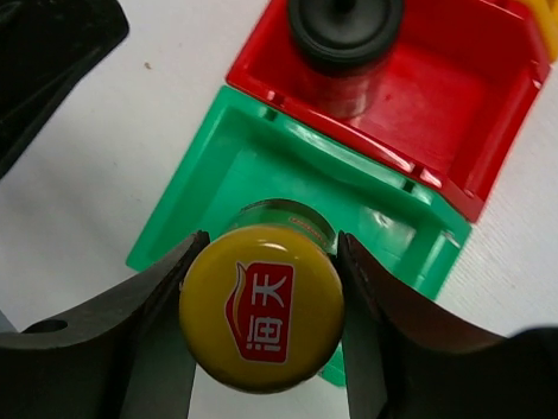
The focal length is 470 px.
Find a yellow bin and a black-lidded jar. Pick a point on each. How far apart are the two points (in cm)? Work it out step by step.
Yellow bin: pixel (556, 1), depth ≈ 29.9 cm
Black-lidded jar: pixel (344, 0), depth ≈ 22.5 cm
Difference across the image ≈ 14.9 cm
Depth difference = 29.9 - 22.5 = 7.4 cm
Straight-line distance = √(difference across the image² + depth difference²) = √(14.9² + 7.4²) = 16.6 cm
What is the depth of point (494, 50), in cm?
30.3
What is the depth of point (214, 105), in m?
0.27
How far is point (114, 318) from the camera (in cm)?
7.9
